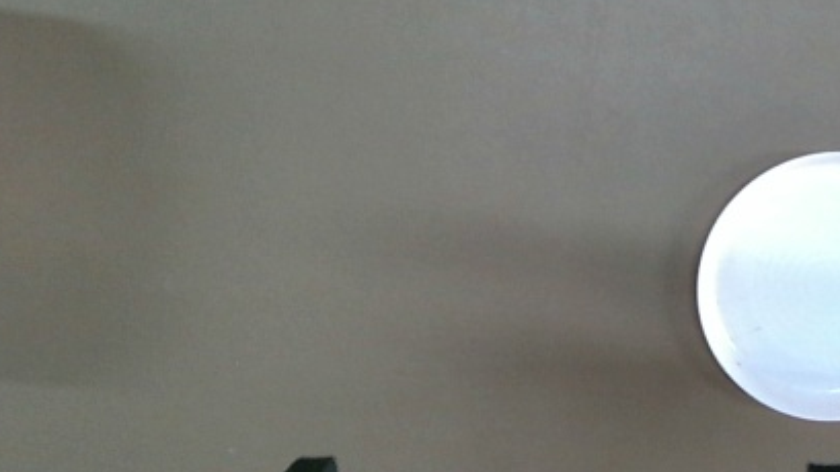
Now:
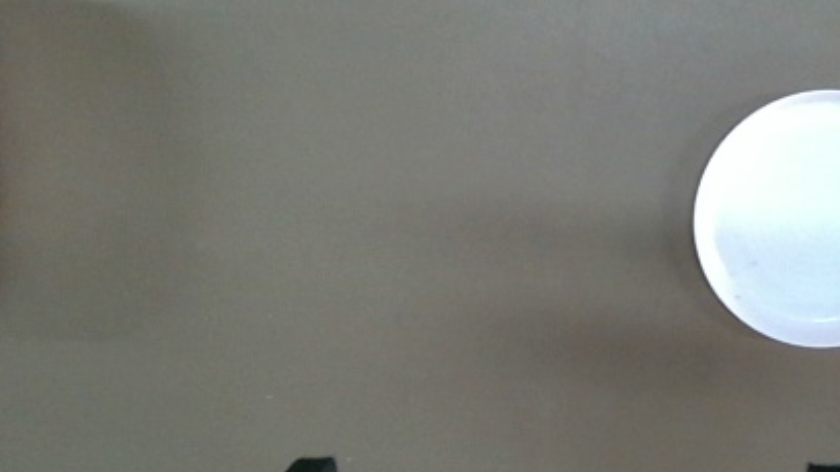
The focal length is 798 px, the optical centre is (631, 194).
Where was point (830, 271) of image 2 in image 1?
[837, 340]
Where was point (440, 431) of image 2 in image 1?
out of view
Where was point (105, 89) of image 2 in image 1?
[76, 114]
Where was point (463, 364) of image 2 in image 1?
[445, 422]
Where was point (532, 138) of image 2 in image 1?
[531, 187]
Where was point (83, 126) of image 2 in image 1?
[49, 152]
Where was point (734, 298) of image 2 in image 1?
[735, 365]
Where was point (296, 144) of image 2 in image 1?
[279, 182]
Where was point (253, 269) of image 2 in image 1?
[225, 313]
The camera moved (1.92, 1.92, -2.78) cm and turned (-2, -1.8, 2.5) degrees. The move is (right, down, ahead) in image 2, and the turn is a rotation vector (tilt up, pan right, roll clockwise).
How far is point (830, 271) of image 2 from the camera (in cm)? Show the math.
Same point in image 1: (837, 340)
Lens distortion: small
Without the rotation = (837, 340) rotated by (2, 1.8, -2.5) degrees = (868, 303)
Disparity in x = 868 - 830 = 38 px
Pixels from centre = 868 - 631 = 237 px
Depth = (focal length × move right - pixels from centre × move ahead) / disparity = (798 × 1.92 - 237 × (-2.78)) / 38 = (1532.16 - (-658.86)) / 38 = 2191.02 / 38 = 57.7 cm
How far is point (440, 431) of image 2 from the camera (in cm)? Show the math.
Same point in image 1: out of view, so can't triangulate
Depth ≈ 60.8 cm
